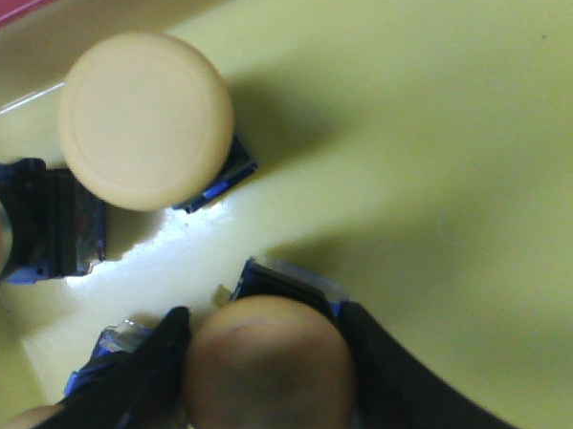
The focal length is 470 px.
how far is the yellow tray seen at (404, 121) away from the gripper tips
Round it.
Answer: 10 centimeters
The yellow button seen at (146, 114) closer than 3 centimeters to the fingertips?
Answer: nope
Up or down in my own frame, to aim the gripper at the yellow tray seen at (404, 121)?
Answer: up
